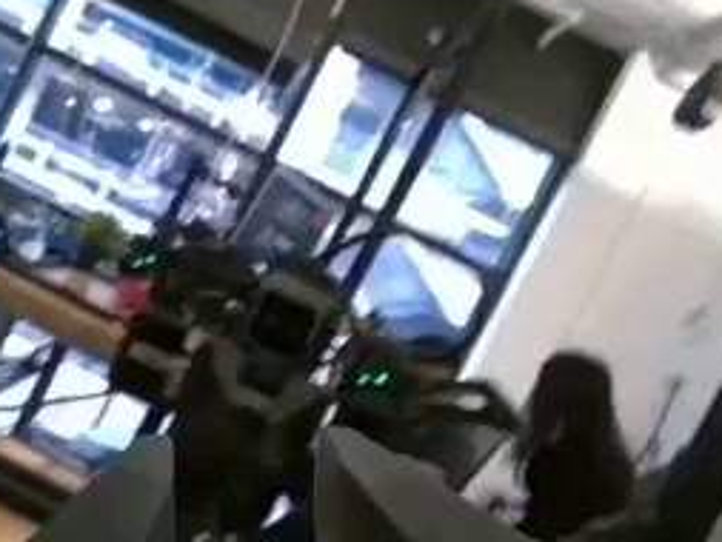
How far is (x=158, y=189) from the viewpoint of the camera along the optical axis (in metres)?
4.553

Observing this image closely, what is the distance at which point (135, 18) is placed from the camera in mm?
4562

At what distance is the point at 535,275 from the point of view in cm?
482.3

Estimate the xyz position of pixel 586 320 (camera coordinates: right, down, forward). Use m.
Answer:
(1.047, 0.248, 4.808)

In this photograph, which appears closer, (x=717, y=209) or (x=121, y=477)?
(x=121, y=477)

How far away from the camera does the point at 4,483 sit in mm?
724

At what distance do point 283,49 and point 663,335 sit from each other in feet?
7.548

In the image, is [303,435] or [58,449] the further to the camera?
[58,449]

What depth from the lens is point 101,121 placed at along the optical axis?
4.500 m

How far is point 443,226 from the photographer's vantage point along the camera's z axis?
4.916m

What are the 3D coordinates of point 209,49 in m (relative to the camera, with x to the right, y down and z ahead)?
(-0.770, -1.113, 4.648)

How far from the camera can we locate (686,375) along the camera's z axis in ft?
15.727

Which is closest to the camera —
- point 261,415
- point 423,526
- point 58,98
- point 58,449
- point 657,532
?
point 423,526

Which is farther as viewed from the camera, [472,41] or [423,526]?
[472,41]

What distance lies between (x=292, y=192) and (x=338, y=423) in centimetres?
412.1

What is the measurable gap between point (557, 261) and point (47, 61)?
8.889 ft

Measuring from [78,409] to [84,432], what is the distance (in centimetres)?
9.8

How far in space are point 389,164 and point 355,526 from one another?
15.684 ft

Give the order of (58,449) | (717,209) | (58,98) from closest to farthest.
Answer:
1. (58,449)
2. (58,98)
3. (717,209)

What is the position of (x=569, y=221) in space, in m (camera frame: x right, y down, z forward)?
(0.971, -0.237, 4.846)

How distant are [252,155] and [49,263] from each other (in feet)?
7.569

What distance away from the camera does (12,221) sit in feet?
14.205

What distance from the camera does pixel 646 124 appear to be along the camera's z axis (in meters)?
4.880
